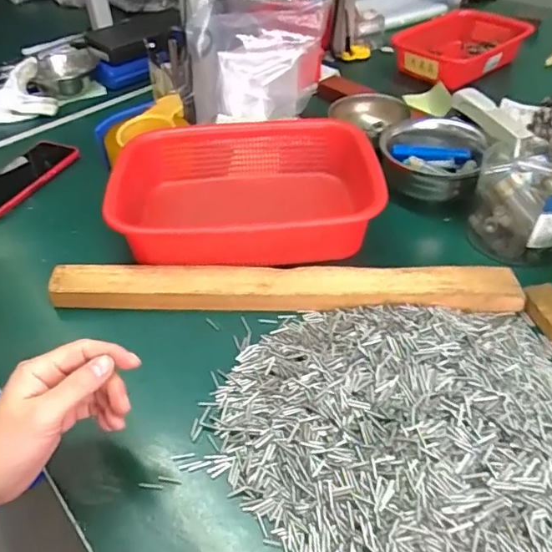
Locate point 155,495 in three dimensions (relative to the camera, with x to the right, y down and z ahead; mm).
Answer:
(-89, 161, 385)

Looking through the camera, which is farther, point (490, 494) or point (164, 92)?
point (164, 92)

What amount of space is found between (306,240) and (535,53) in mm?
790

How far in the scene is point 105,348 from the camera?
0.36 metres

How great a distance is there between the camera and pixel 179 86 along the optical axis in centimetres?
73.5

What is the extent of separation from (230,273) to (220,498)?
21.2 centimetres

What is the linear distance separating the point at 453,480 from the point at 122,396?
0.23 metres

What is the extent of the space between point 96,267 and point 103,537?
25.9cm

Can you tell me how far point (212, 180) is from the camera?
0.67 metres

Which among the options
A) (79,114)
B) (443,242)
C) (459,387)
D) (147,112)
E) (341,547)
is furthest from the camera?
(79,114)

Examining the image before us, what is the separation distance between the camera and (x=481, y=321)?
1.573ft

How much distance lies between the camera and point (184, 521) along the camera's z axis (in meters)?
0.37

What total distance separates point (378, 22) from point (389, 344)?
2.437ft

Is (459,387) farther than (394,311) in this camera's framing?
No

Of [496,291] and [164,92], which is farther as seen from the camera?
[164,92]

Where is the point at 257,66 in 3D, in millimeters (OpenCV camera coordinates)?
(-26, -284, 692)

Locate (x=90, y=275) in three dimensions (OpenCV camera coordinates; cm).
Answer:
(-18.9, -0.1, 52.0)

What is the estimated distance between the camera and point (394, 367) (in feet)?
1.40

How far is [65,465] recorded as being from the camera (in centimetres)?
41.5

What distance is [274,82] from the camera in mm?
707

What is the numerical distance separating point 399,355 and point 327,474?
115mm

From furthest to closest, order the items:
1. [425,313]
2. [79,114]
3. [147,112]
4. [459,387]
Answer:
[79,114], [147,112], [425,313], [459,387]

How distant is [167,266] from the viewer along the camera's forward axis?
1.726 feet
